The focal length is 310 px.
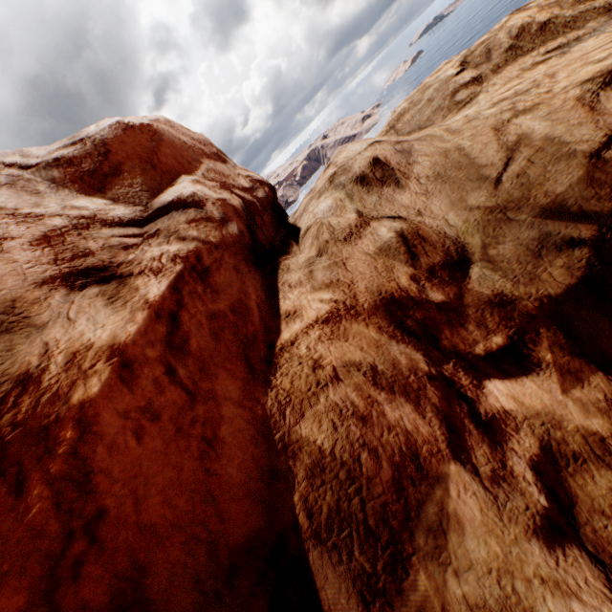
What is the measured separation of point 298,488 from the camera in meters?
2.66

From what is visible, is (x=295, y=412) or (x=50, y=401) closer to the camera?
(x=50, y=401)

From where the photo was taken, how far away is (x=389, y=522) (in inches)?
88.4

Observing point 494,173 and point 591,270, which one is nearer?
point 591,270

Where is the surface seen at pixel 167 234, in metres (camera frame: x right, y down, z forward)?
(-1.70, -0.87, 3.76)

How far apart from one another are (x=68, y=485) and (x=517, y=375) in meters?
4.15

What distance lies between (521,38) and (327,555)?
962 cm

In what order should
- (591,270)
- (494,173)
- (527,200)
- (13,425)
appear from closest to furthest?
(13,425) → (591,270) → (527,200) → (494,173)

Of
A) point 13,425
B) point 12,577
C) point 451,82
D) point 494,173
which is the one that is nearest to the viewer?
point 12,577

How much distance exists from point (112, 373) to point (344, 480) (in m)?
2.02

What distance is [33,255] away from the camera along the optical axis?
3.13 m

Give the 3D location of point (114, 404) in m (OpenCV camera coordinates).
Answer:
(-1.43, 0.73, 2.28)

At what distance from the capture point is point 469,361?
359 cm

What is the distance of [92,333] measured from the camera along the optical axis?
102 inches

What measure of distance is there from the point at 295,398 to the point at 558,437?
2.57 meters

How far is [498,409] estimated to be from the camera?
318 centimetres

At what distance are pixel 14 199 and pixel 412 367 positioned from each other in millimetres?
5202

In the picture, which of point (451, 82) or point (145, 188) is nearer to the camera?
point (145, 188)

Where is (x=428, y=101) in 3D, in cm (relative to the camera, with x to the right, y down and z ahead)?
(319, -530, 794)

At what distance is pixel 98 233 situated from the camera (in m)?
3.59

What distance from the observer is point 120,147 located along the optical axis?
4.83 metres

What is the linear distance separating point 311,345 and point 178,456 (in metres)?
1.61

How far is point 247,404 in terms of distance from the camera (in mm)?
2926
